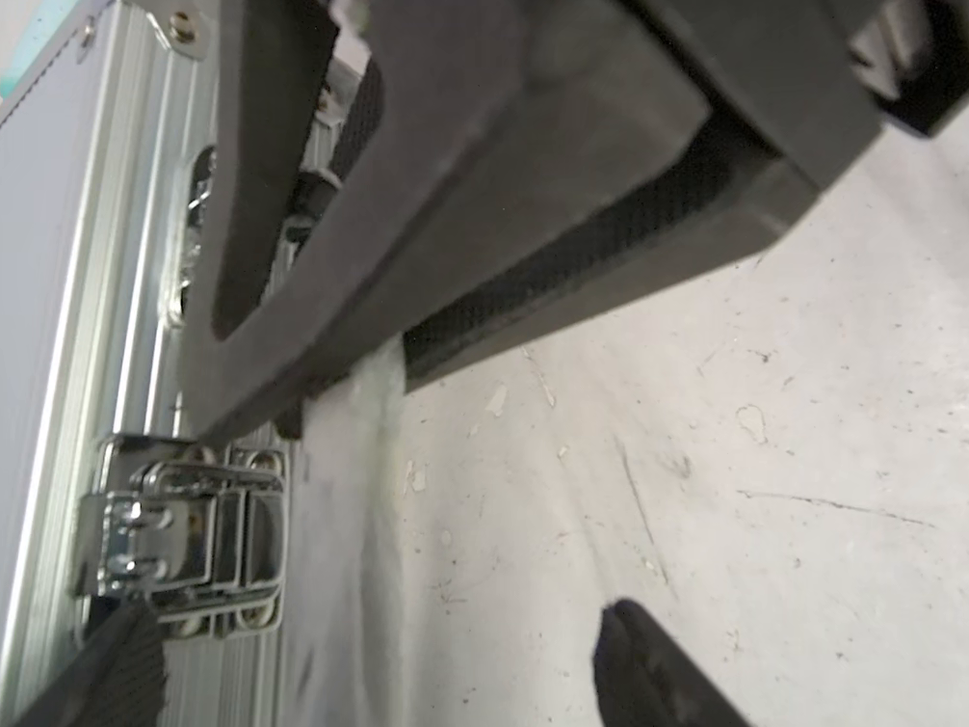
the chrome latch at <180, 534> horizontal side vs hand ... Left.
